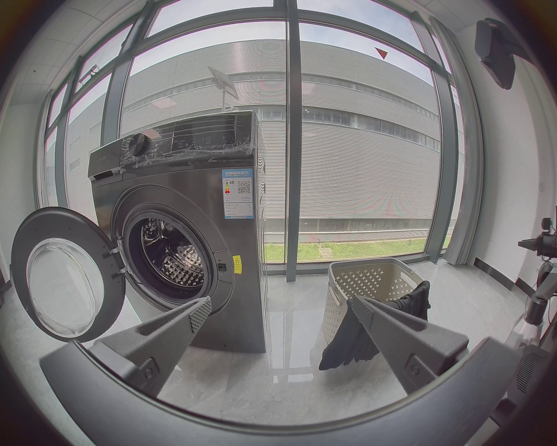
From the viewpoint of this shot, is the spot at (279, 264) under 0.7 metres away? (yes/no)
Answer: no
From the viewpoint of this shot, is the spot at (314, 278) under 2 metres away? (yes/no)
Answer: yes
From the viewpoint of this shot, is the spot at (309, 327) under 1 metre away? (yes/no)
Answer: yes
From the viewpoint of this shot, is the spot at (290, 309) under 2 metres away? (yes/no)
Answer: yes
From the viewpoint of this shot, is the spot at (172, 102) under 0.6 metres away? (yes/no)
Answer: no
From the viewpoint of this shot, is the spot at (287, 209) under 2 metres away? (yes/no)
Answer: yes
